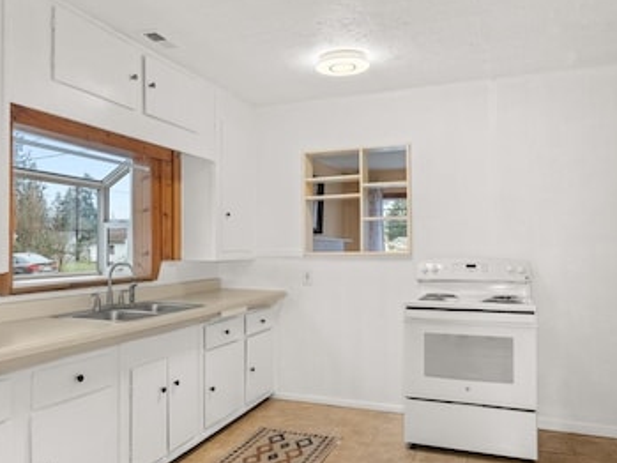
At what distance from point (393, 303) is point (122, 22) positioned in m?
2.56

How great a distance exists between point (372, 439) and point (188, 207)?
2.03 m

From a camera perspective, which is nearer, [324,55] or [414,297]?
[324,55]

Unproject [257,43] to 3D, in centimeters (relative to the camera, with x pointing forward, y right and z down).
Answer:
(300, -29, -105)

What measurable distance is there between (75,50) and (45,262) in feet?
3.66

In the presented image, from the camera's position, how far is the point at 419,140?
12.9 feet

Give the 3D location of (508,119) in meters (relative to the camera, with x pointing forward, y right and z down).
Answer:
(3.71, 1.35, -0.76)

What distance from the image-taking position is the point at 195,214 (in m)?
3.78

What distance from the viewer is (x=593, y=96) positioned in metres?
3.53

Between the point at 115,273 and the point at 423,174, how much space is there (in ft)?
7.35

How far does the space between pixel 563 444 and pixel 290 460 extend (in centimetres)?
172

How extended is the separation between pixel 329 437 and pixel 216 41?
2504 mm

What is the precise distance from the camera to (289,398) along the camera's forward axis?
4193mm

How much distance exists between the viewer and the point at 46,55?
2.31 metres

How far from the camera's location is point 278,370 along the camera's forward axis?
425 cm

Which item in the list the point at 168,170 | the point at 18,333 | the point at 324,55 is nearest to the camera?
the point at 18,333

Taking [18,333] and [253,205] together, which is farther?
[253,205]

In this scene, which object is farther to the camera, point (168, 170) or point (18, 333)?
point (168, 170)

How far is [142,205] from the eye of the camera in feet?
11.6

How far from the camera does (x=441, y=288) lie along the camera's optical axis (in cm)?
373

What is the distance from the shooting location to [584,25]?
2.87 metres

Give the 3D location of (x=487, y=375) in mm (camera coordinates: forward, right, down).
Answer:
(3123, 1041, 849)

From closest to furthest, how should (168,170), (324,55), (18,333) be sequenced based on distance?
1. (18,333)
2. (324,55)
3. (168,170)
